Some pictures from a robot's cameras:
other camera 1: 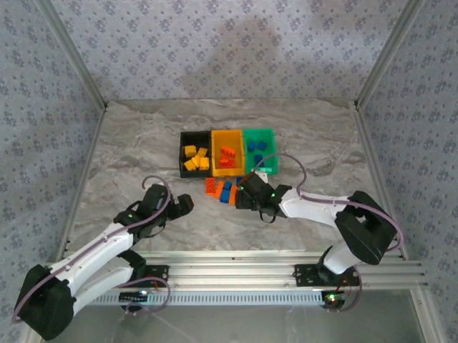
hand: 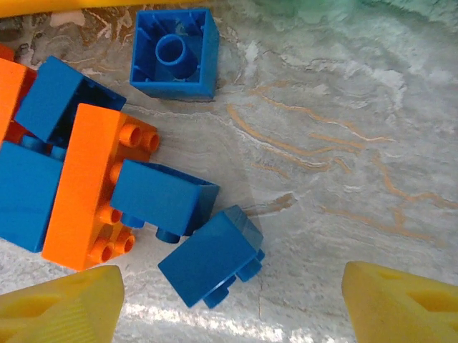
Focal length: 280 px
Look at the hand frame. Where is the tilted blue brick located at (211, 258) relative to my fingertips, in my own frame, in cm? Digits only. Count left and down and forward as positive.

0.7, -0.4, 0.5

